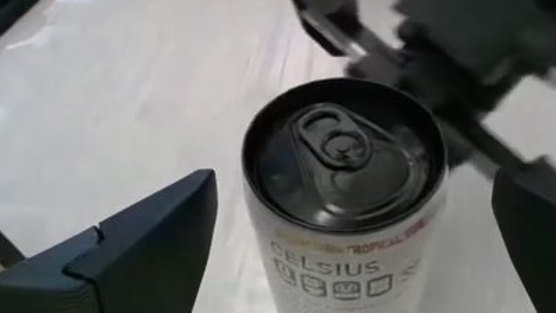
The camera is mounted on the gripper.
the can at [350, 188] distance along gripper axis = 0.5 cm
